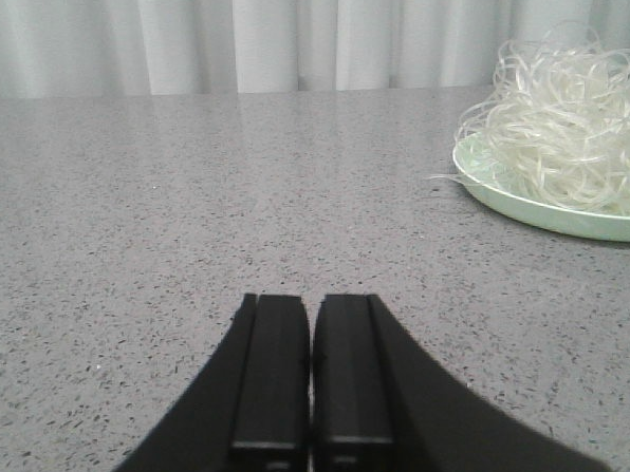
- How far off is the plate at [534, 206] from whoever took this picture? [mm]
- About 307 millimetres.
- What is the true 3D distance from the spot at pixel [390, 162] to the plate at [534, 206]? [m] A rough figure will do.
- Estimated: 0.15 metres.
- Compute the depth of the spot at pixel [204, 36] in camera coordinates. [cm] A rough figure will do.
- Roughly 69 centimetres from the viewpoint.
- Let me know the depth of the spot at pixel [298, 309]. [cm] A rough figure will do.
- Maybe 11 centimetres.
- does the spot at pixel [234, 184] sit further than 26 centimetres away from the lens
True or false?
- true
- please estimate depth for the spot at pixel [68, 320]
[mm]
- It's about 252 millimetres away.
